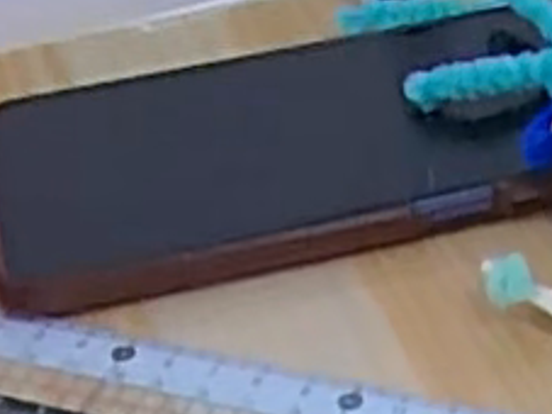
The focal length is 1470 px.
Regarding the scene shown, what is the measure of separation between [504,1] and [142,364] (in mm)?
147

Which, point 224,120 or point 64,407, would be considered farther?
point 224,120

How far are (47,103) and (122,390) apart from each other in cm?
10.2

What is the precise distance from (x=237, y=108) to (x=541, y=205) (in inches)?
3.13

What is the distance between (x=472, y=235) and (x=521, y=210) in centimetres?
1.2

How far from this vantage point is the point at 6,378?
302 millimetres

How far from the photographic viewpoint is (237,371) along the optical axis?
29.8cm

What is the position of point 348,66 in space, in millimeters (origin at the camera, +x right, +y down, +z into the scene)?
(18, -35, 372)

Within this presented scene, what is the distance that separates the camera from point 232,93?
1.194 ft

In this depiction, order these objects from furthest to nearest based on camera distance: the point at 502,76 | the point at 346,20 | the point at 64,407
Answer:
the point at 346,20, the point at 502,76, the point at 64,407

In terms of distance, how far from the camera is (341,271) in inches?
12.73

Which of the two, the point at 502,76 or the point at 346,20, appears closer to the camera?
the point at 502,76

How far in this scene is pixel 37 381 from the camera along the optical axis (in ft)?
0.986

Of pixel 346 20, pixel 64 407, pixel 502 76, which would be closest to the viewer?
pixel 64 407

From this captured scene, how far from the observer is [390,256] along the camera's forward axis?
1.067 feet

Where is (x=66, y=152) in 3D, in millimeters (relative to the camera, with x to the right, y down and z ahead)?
(-51, -14, 377)

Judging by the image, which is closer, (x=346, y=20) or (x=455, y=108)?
(x=455, y=108)

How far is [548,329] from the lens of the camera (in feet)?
0.984

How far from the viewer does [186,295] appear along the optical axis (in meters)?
0.319

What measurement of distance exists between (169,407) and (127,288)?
3.7 cm

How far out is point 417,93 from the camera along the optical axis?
350 mm

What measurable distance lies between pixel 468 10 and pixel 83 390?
15.6 centimetres

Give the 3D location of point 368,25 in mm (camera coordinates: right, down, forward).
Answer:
(25, -48, 394)
